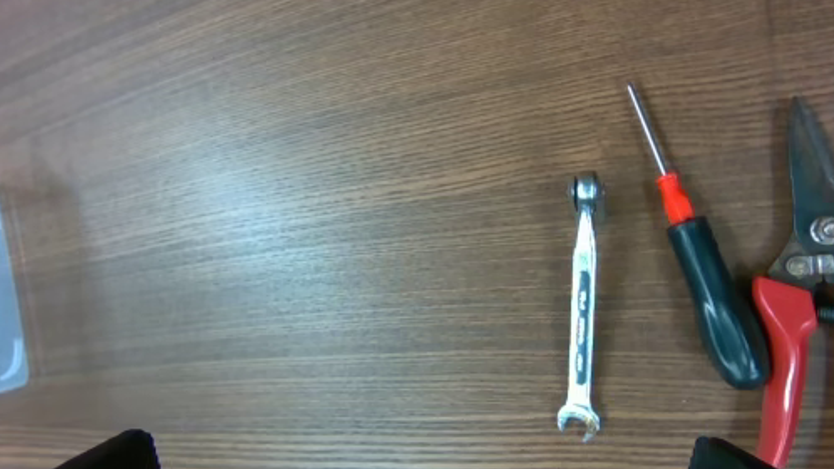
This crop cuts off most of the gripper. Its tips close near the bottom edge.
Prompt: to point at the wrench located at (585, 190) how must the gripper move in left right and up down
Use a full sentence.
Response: The end effector points straight at the wrench after shifting 2.8 inches to the right and 0.0 inches up.

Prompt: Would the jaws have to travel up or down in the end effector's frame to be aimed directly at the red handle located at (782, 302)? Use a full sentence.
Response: In gripper coordinates, pointing straight at the red handle located at (782, 302) requires the gripper to move down.

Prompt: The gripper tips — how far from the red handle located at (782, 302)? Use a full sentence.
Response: The Euclidean distance from the gripper fingertips to the red handle located at (782, 302) is 8.1 inches.

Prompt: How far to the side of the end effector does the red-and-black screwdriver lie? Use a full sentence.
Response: The left/right gap between the gripper fingers and the red-and-black screwdriver measures 5.2 inches to the right.

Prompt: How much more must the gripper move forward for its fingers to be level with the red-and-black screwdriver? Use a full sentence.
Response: The forward offset of the red-and-black screwdriver from the gripper's fingertips along the gripper's pointing direction is 4.9 inches.

